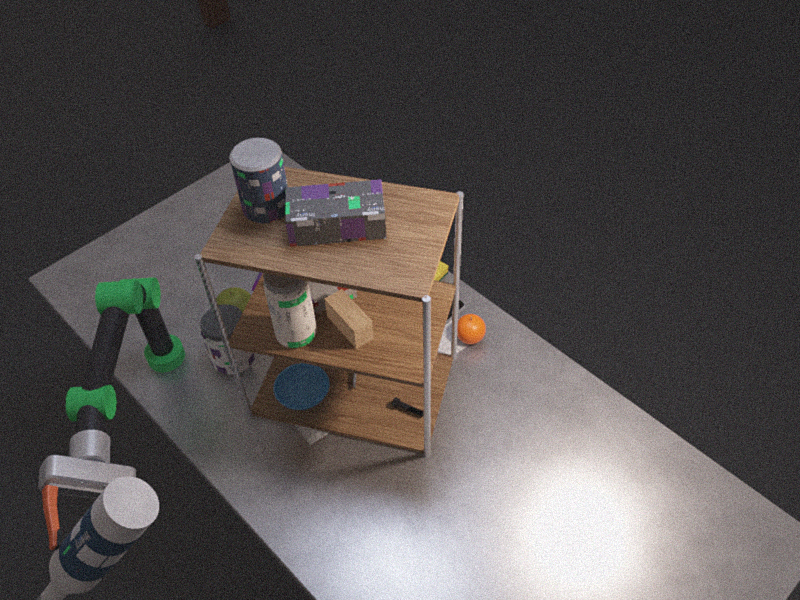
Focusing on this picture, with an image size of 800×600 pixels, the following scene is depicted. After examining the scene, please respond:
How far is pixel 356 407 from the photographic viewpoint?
4.812 ft

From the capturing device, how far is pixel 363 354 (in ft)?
4.21

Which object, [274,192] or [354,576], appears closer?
[274,192]

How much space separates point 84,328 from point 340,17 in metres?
2.42

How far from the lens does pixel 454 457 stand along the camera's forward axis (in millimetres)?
1405

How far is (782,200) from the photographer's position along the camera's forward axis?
2.73 metres

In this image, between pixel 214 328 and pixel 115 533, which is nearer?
pixel 115 533

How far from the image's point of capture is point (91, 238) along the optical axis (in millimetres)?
2708

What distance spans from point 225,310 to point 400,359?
39.9 cm

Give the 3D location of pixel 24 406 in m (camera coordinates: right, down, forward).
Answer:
(-1.084, 0.308, 2.269)

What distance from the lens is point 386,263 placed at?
1.13 metres

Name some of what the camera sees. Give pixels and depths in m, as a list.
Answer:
- bottle (101, 537): 1.019 m
- block (349, 318): 1.273 m

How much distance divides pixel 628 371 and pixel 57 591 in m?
1.65

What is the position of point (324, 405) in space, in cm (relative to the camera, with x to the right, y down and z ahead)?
(-14.1, 19.8, 147.2)

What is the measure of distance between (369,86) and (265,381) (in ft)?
6.62

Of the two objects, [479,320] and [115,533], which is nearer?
[115,533]

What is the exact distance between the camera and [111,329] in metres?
1.28

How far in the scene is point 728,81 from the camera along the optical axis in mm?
3189
